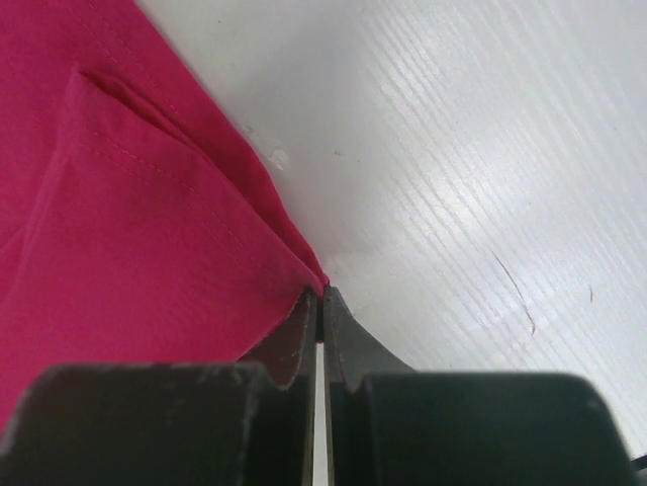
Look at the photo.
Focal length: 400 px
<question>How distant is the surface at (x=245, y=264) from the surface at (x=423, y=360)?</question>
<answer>Around 0.096 metres, point to point.</answer>
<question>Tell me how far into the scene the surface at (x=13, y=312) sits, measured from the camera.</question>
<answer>I'd say 0.180 metres.</answer>
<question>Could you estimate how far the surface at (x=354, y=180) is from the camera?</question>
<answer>It's about 0.154 metres away.</answer>
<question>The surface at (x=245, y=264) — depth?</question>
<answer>Maybe 0.163 metres.</answer>
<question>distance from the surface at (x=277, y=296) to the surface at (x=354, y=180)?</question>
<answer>I'd say 0.058 metres.</answer>
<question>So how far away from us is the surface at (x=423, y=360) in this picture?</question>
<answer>Somewhere near 0.188 metres.</answer>
